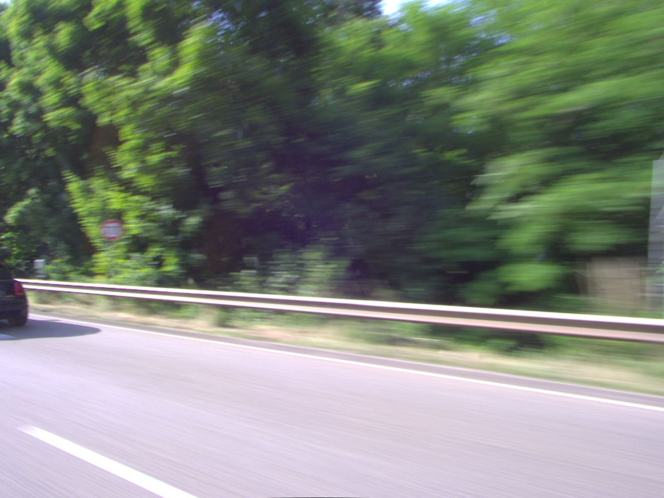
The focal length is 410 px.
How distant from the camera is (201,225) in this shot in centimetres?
1385

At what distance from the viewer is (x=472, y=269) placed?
13.6m

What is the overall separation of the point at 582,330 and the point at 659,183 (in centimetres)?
389

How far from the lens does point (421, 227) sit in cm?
1108

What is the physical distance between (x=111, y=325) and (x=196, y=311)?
9.73ft

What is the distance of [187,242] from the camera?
47.9ft

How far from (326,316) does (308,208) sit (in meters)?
6.41

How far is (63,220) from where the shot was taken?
16.7 metres

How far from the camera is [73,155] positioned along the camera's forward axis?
52.2 feet

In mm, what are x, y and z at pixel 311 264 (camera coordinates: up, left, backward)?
(-469, 684, -13097)

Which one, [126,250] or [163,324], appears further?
[126,250]

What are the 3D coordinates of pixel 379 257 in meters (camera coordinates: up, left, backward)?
(-0.23, -1.39, -12.05)

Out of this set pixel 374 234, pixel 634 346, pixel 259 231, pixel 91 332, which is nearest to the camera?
pixel 634 346

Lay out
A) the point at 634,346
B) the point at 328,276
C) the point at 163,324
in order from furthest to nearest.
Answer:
1. the point at 328,276
2. the point at 163,324
3. the point at 634,346

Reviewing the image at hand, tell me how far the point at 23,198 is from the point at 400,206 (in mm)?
18795

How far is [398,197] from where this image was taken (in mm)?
10352

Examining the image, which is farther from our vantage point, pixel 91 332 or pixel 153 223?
pixel 153 223

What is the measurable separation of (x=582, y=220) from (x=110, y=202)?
1453 cm

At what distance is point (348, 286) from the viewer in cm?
1313

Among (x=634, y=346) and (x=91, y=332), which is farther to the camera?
(x=91, y=332)

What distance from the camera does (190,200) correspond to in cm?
1440

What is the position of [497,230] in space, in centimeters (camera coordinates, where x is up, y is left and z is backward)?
(44, -405, -1015)

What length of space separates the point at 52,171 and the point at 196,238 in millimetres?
8440
